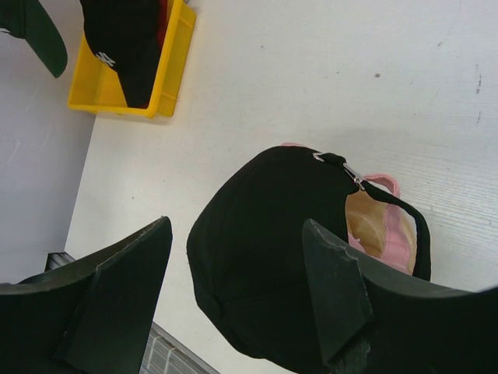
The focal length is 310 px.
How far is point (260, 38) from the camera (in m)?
0.518
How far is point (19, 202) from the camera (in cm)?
76.3
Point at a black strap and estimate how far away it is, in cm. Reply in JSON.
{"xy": [422, 260], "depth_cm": 19.9}
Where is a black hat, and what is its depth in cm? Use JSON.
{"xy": [244, 245], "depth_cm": 18.9}
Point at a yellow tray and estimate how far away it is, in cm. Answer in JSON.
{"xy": [96, 91], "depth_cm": 81.7}
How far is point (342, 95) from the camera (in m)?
0.420
